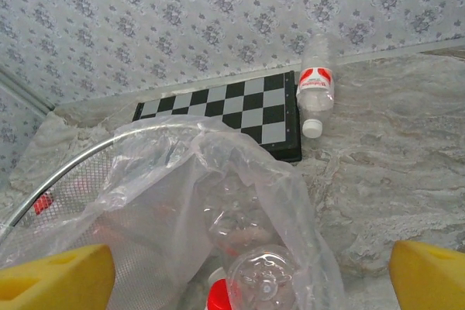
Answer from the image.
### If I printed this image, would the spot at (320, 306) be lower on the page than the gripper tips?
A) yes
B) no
A) yes

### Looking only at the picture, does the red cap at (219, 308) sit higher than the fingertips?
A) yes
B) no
B) no

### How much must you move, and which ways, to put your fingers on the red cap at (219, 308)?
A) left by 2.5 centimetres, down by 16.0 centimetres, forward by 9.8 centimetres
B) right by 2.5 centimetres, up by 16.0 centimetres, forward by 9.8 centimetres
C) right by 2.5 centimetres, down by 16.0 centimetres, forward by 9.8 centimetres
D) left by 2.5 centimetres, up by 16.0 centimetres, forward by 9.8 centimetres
A) left by 2.5 centimetres, down by 16.0 centimetres, forward by 9.8 centimetres

